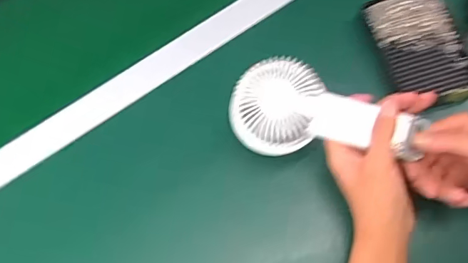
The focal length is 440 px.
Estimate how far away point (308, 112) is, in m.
0.392
